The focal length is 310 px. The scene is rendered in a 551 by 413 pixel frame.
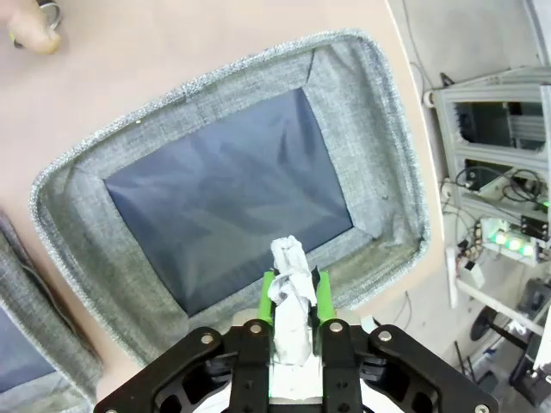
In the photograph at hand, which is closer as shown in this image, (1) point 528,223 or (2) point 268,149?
(2) point 268,149

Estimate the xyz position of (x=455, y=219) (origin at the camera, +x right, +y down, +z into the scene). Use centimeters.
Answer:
(103.8, 5.2, 163.9)

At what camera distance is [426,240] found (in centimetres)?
27.9

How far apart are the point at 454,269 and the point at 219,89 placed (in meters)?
1.852

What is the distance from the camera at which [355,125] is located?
0.293m

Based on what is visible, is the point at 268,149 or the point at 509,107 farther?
the point at 509,107

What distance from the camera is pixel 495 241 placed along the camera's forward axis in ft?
5.594

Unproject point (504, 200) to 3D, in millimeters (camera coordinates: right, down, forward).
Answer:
(1105, -53, 1245)

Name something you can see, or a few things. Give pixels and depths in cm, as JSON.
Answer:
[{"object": "small white paper wad", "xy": [291, 274], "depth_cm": 13.8}]

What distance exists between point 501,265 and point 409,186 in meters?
2.387

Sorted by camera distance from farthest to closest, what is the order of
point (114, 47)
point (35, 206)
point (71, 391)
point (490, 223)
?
point (490, 223) > point (71, 391) > point (114, 47) > point (35, 206)

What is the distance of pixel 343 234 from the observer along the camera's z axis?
334 millimetres

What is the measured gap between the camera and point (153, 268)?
27.8 cm

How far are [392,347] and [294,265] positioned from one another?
0.203 ft

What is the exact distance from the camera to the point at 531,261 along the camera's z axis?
1.411 metres

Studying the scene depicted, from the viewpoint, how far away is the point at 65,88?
0.218m

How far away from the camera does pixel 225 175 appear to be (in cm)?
28.0

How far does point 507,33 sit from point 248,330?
2.470m
